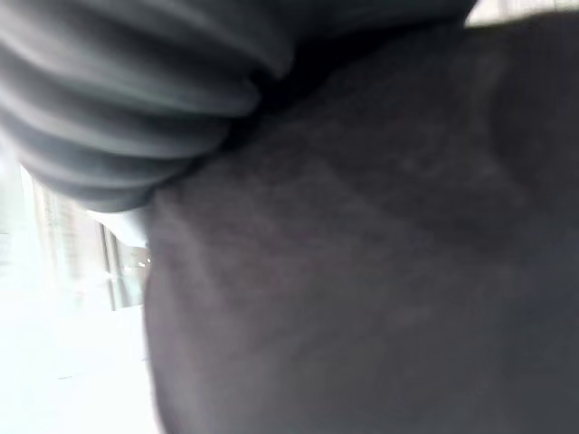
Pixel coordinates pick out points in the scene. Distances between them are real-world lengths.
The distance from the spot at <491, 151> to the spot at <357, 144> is 3.4 centimeters.
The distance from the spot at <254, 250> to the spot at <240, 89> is 4.3 centimeters.
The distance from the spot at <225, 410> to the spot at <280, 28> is 8.4 centimeters.
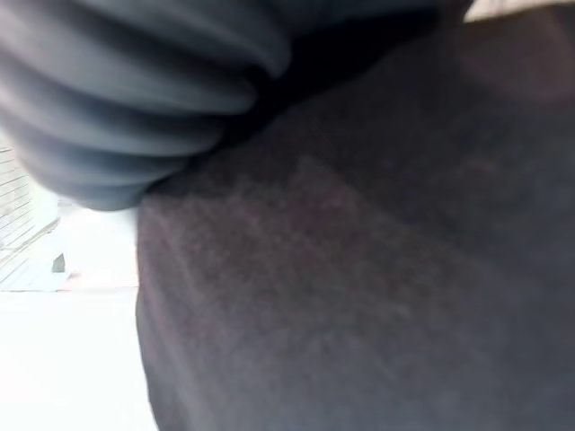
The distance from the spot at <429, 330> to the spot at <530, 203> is 5.0 centimeters.
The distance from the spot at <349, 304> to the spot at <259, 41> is 7.9 centimeters.
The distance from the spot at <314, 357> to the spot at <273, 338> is 1.6 centimeters.
